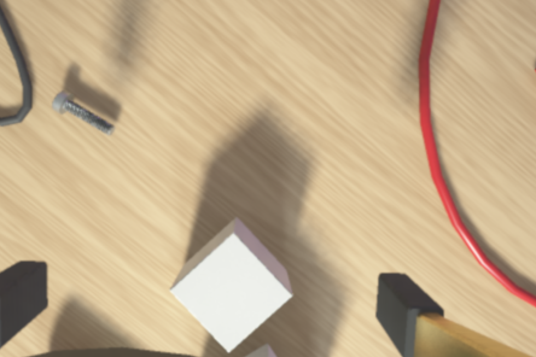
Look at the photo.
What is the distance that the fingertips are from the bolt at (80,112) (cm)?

9.1 cm

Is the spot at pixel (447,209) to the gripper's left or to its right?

right

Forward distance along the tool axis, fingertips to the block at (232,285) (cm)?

1.7 cm

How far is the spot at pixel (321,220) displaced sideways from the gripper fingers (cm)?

4.2 cm right

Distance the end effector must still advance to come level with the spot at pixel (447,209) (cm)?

4.5 cm

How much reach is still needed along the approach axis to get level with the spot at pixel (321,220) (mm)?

48 mm

